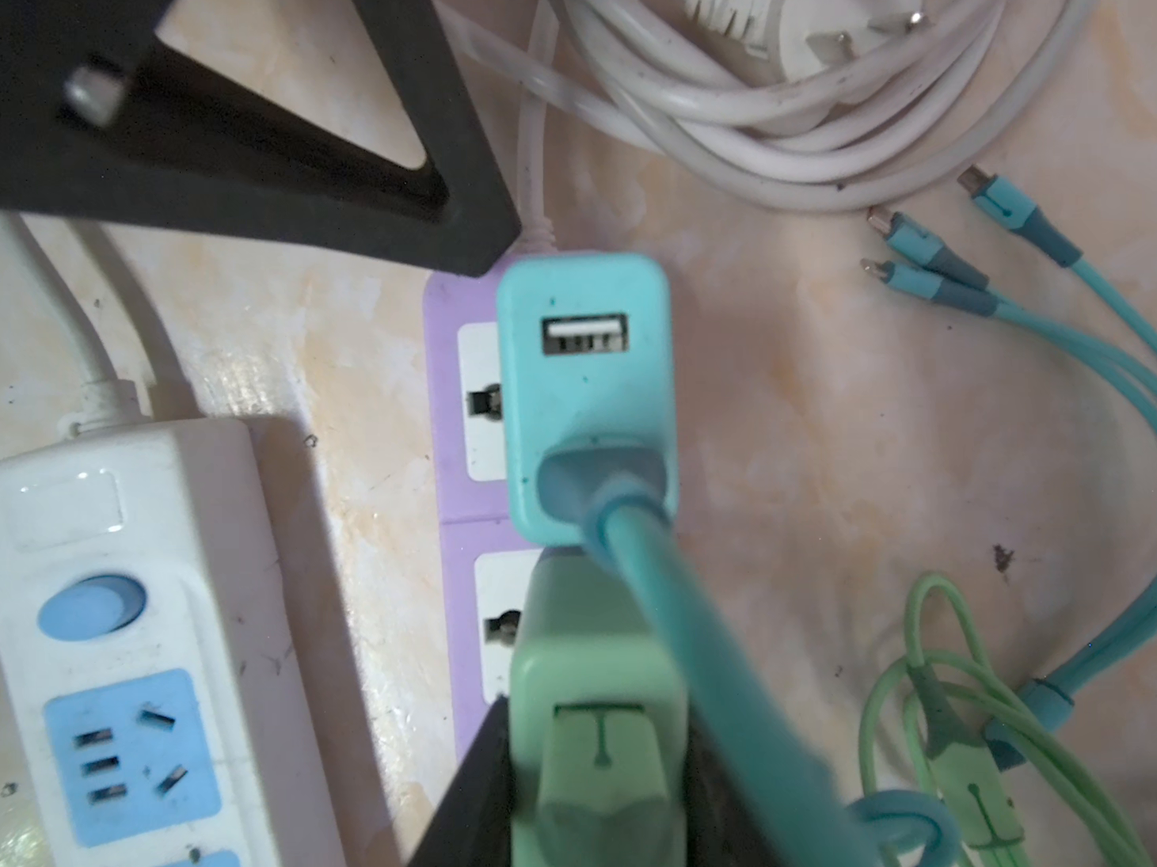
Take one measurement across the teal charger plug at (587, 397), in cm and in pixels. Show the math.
Real size ~ 2.5 cm
Endpoints: (500, 402), (674, 394)
Size in pixels = sqrt((674 - 500)**2 + (402 - 394)**2) = 174 px
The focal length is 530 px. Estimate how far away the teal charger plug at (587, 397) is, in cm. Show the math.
Distance = focal length * real size / size in pixels = 530 * 2.5 / 174 = 7.6 cm
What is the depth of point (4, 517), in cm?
11.8
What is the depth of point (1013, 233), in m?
0.158
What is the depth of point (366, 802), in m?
0.155
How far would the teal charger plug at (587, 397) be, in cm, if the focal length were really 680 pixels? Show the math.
Distance = focal length * real size / size in pixels = 680 * 2.5 / 174 = 9.8 cm
